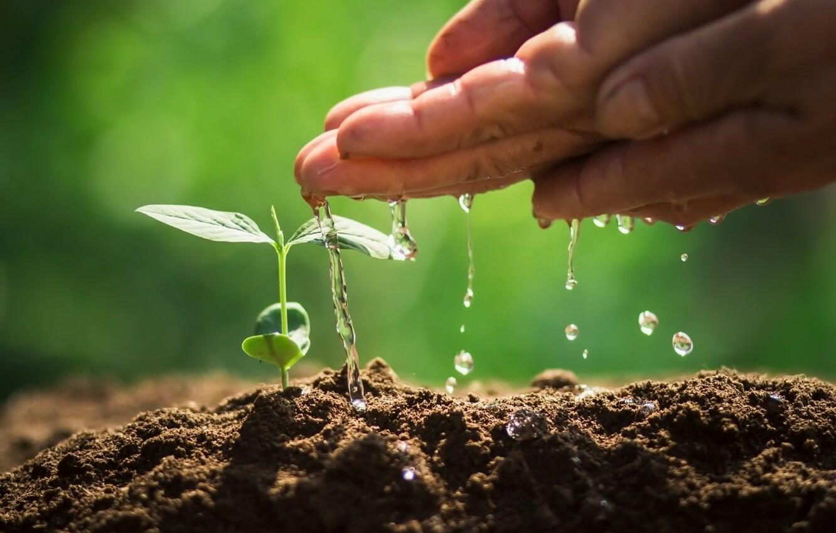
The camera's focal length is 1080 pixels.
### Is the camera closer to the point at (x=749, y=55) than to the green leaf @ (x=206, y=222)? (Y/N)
Y

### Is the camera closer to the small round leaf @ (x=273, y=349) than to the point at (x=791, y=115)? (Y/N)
N

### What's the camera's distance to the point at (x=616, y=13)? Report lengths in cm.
27.0cm

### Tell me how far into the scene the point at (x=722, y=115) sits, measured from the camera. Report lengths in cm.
26.6cm

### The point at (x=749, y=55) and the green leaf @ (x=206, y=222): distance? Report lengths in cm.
14.6cm

